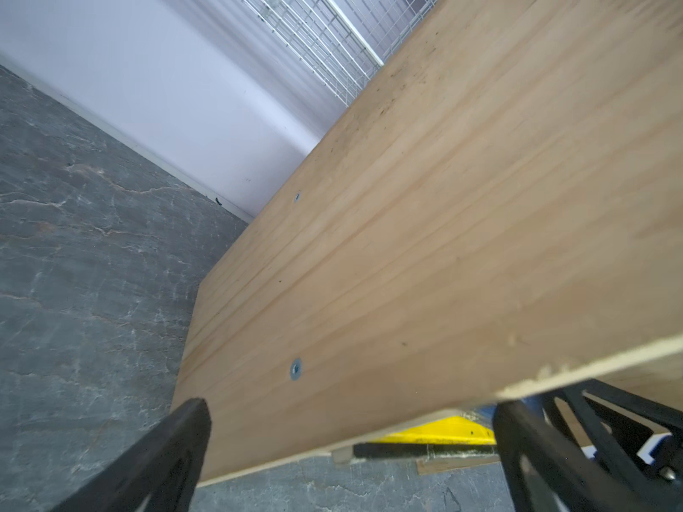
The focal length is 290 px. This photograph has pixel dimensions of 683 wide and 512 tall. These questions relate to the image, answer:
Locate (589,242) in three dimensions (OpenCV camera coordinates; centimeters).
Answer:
(6.4, -0.3, 7.3)

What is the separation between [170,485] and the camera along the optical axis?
8.1 cm

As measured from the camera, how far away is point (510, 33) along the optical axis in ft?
0.401

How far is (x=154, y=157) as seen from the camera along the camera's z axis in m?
0.412

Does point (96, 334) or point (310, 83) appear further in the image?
point (310, 83)

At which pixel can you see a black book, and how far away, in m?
(391,450), 0.142 m

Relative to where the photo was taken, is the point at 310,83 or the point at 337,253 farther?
the point at 310,83

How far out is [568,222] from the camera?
0.078 m

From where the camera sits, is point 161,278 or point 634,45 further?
point 161,278

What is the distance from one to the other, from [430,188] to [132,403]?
1.015ft

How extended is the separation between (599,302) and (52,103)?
1.738 feet

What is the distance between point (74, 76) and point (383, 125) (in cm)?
42.6

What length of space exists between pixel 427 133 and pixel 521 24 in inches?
2.11

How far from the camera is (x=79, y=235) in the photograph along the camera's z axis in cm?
30.1

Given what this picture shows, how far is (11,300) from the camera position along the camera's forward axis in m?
0.245

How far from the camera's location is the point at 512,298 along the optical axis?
0.082 metres

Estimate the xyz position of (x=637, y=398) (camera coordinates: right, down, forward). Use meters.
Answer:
(0.193, 0.087, 0.185)

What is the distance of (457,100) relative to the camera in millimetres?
132
